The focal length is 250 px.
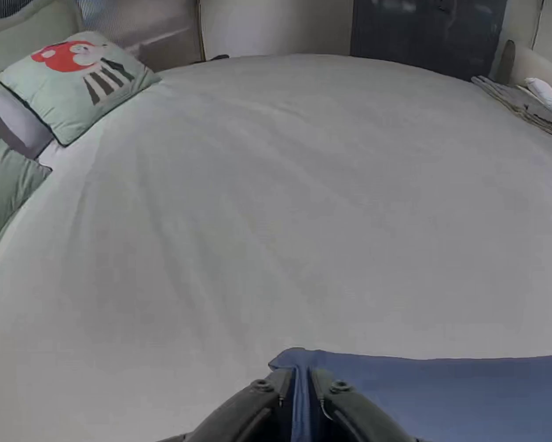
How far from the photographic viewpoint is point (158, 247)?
0.192 m

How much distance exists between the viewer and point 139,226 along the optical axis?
214 millimetres

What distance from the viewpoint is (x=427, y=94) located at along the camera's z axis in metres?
0.459

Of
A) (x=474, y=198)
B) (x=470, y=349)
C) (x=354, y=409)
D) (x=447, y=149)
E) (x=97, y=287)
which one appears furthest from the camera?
(x=447, y=149)

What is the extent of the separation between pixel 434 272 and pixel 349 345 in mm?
85

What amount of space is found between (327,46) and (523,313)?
8.305ft

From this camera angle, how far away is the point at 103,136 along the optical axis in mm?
427

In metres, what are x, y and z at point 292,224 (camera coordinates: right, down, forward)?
(0.012, 0.003, 0.193)

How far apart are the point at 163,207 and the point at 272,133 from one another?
0.526ft

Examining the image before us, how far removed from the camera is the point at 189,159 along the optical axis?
0.285 m

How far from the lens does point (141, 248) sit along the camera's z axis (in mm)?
194

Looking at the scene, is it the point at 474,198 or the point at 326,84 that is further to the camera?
the point at 326,84

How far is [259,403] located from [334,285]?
97mm

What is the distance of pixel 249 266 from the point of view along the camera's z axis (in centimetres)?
17.0

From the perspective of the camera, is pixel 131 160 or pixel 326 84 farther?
pixel 326 84

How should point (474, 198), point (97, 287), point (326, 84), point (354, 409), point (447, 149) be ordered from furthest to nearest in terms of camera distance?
1. point (326, 84)
2. point (447, 149)
3. point (474, 198)
4. point (97, 287)
5. point (354, 409)

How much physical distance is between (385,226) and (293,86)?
1.280ft

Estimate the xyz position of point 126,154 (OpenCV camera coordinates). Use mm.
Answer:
(-222, -106, 330)

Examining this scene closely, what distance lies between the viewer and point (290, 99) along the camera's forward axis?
40.0 centimetres

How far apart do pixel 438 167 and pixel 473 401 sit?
241mm

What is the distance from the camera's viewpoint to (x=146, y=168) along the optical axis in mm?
286

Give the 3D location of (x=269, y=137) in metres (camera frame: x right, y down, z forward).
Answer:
(-0.009, -0.104, 0.301)

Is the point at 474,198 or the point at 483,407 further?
the point at 474,198
